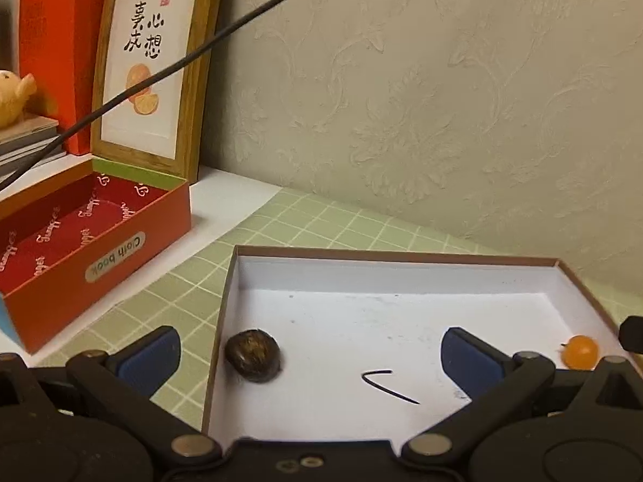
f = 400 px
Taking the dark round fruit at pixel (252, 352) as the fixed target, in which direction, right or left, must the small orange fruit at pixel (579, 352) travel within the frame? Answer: left
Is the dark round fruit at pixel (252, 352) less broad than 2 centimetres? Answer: no
